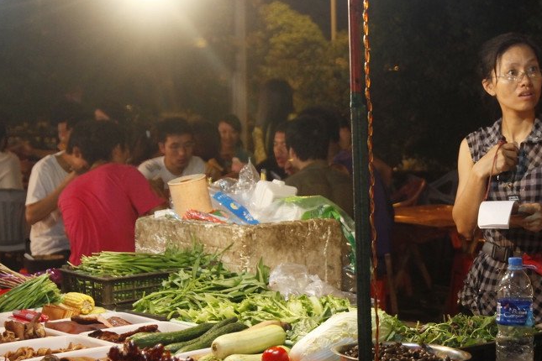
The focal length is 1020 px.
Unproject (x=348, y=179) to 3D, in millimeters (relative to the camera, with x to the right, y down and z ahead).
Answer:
(533, -9, 7011)

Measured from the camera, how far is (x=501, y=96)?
4.64 meters

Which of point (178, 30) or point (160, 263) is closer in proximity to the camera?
point (160, 263)

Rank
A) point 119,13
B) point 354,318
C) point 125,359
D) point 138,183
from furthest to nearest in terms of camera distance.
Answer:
point 119,13 → point 138,183 → point 354,318 → point 125,359

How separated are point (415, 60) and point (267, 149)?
6.49 meters

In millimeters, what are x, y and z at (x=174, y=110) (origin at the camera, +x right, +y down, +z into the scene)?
(-2669, -1936, 28797)

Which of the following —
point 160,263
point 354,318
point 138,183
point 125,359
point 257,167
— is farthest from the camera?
point 257,167

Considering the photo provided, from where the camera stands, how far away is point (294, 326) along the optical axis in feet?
14.6

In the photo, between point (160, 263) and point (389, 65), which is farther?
point (389, 65)

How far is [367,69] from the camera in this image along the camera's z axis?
3178 mm

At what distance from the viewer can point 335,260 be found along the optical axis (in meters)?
5.65

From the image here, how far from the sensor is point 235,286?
5.05 meters

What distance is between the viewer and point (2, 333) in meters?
4.74

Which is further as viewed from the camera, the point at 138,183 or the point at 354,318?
the point at 138,183

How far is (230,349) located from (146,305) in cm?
116

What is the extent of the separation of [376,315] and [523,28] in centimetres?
1250

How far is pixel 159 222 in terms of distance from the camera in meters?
6.00

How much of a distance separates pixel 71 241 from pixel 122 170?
559 millimetres

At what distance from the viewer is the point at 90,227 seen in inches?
258

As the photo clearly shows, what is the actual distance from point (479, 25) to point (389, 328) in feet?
38.7

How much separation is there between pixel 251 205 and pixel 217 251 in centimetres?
36

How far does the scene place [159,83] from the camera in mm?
28639

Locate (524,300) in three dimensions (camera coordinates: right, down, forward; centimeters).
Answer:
(89, 42, 351)
